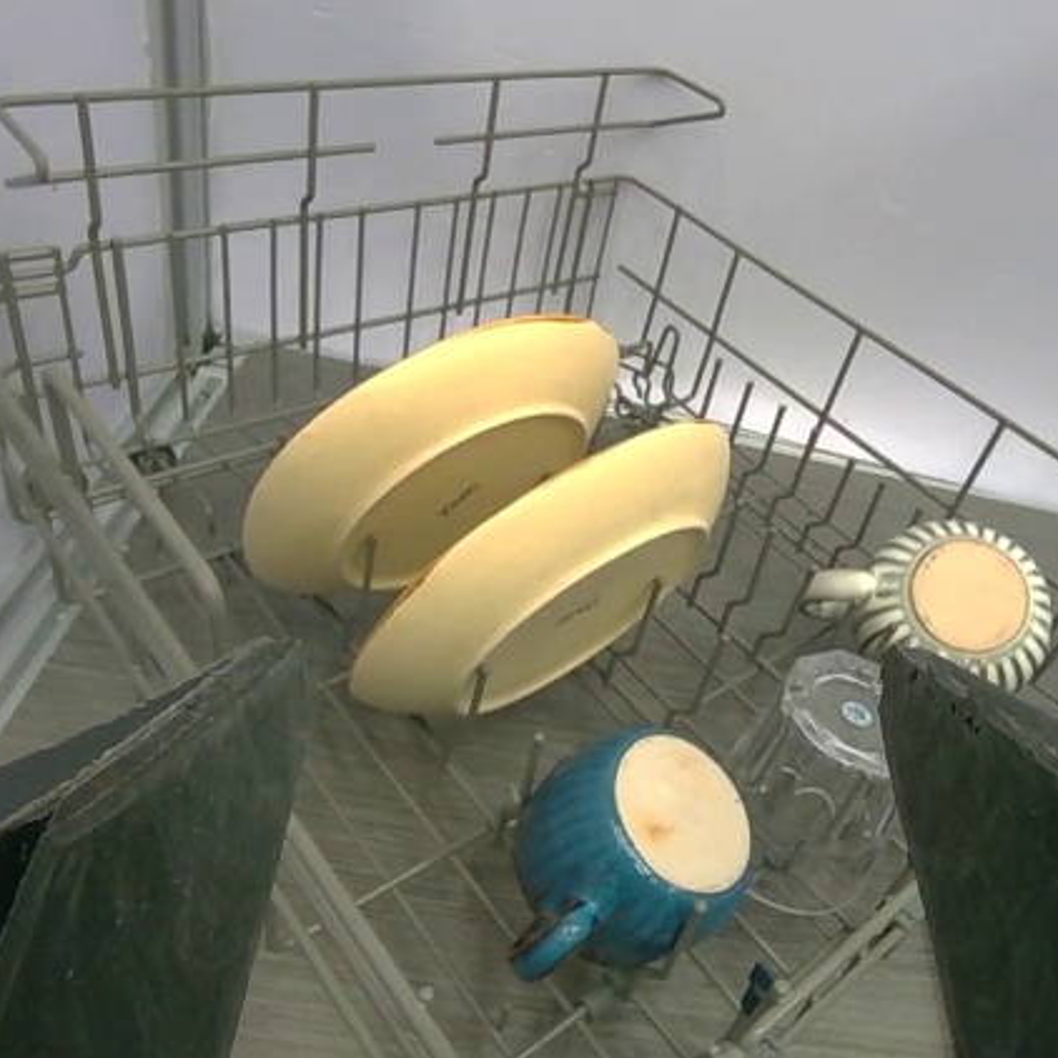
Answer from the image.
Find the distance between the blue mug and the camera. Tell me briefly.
Looking through the camera, the blue mug is about 340 millimeters away.
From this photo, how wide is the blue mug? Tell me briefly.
Measured across, the blue mug comes to 88 millimeters.
